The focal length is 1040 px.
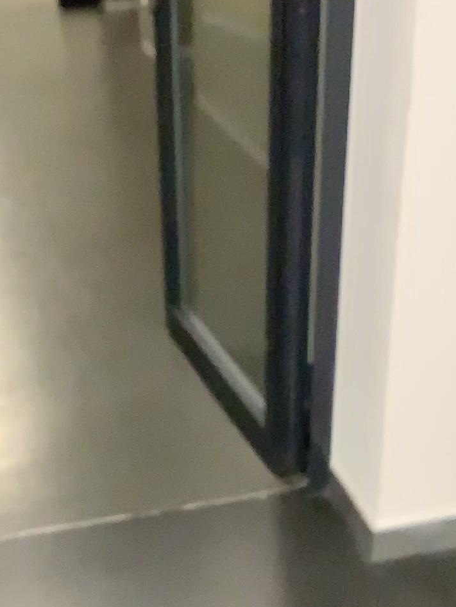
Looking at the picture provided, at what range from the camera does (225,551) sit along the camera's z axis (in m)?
2.17

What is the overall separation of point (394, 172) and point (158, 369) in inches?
50.3

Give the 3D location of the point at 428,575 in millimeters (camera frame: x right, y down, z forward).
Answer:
(405, 553, 2095)

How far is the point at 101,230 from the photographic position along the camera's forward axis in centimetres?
402

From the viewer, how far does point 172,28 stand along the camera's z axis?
9.25 feet

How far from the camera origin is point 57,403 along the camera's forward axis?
9.08 feet

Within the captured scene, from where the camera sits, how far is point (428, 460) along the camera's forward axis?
6.85 feet

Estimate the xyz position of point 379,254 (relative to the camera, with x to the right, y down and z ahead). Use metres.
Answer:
(0.27, -0.09, 1.91)

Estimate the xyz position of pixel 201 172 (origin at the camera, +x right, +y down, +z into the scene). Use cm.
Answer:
(-11, -54, 435)

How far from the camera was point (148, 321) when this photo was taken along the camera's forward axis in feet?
10.7

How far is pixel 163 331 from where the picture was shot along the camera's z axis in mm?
3176

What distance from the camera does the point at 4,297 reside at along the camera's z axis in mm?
3436

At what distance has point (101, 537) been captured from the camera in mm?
2226
